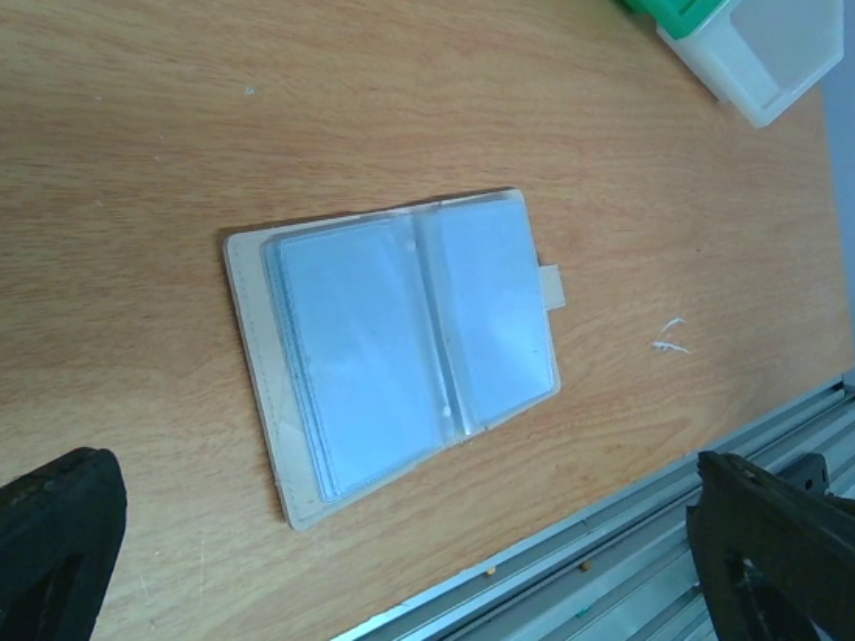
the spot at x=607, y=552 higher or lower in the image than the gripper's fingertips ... Lower.
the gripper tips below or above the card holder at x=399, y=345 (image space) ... Below.
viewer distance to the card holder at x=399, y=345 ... 240 millimetres.
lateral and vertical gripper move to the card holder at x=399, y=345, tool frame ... 4 millimetres to the left / 59 millimetres down.
